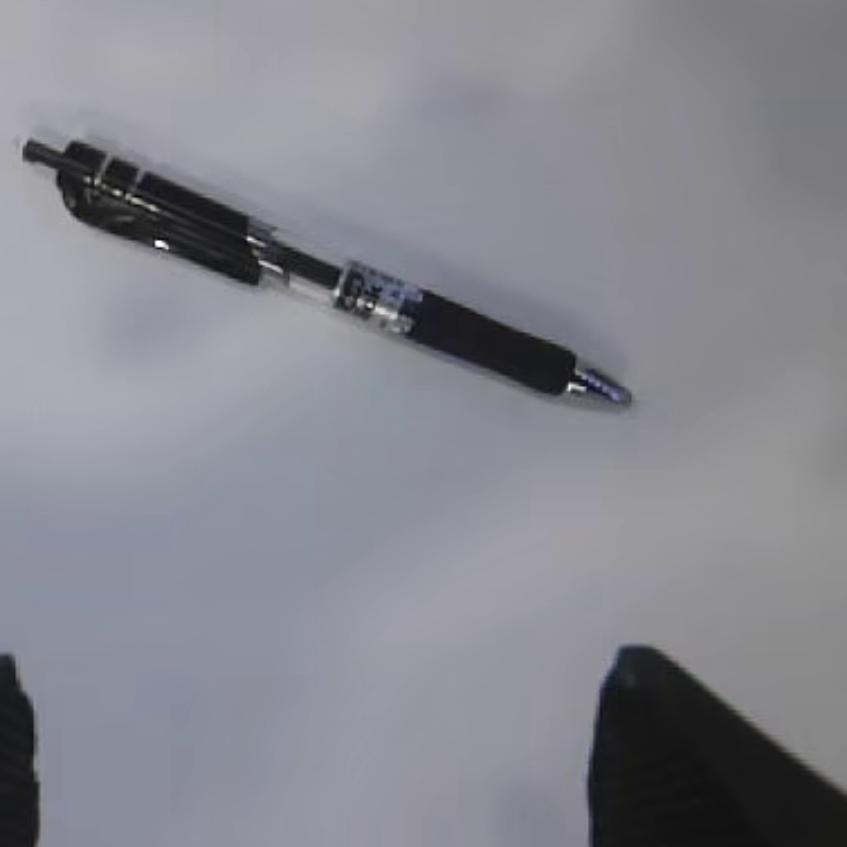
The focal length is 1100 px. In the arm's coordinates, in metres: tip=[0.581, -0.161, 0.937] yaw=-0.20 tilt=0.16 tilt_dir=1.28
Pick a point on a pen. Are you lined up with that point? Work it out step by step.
Pen: pixel (326, 286)
Going straight down, the gripper lands at: (288, 397)
Gap right in the picture ~ 0.009 m
Gap up in the picture ~ 0.026 m
Picture right, in the arm's axes = (cos(yaw), sin(yaw)) = (cos(-0.20), sin(-0.20)) = (0.980, -0.199)
Picture up, in the arm's axes = (-sin(yaw), cos(yaw)) = (0.199, 0.980)
Move = gap right * picture right + gap up * picture up = 0.009 * (0.980, -0.199) + 0.026 * (0.199, 0.980) = (0.014, 0.024) m
New position = tip + move = (0.581, -0.161) + (0.014, 0.024) = (0.595, -0.137) m
Distance to move = sqrt(0.014**2 + 0.024**2) = 0.028 m
Lined up (within 0.02 m)? 0.028 >= 0.02, so no
